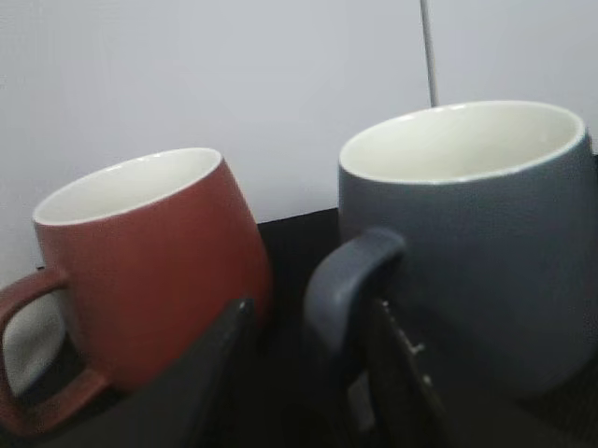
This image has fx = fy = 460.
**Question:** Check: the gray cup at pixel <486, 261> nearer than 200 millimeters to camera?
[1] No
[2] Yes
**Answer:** [2] Yes

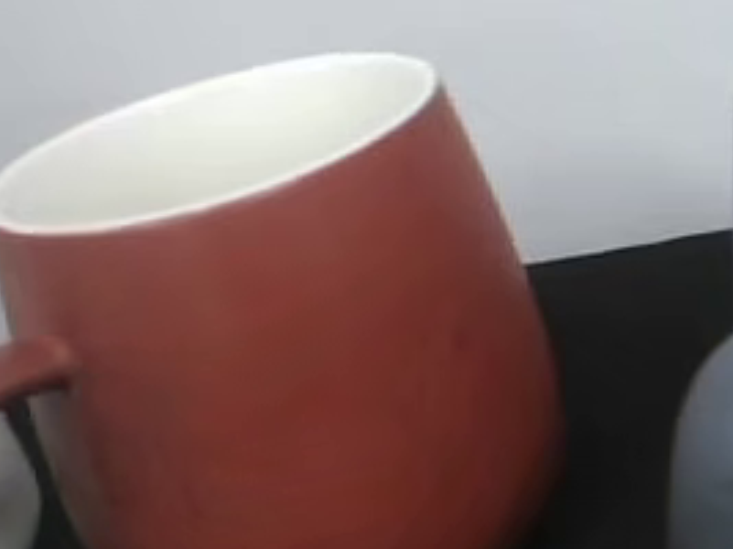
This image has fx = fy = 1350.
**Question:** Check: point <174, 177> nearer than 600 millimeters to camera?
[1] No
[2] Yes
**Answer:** [2] Yes

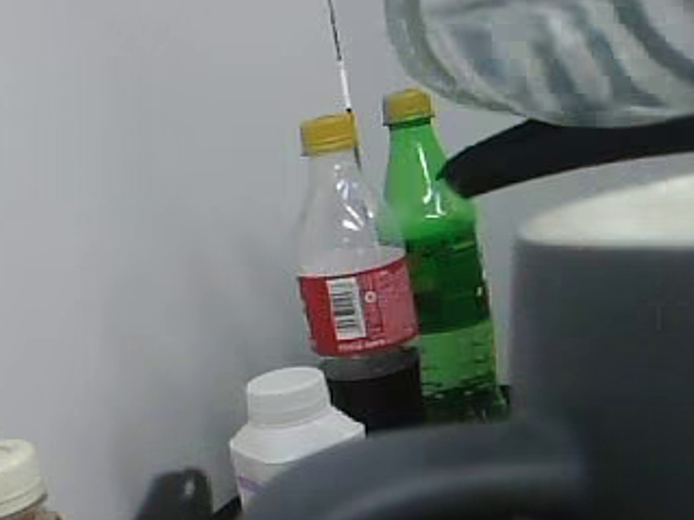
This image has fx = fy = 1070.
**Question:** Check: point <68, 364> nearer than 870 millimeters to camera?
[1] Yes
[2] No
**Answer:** [1] Yes

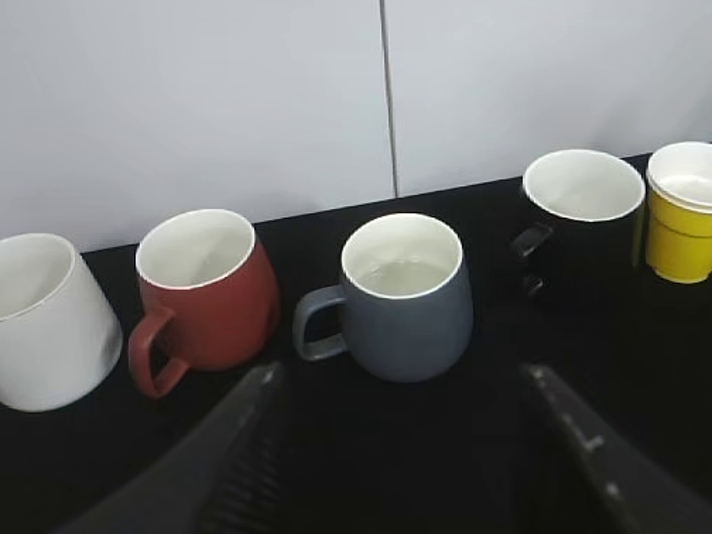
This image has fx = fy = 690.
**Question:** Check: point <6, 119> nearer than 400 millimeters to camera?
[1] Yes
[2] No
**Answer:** [2] No

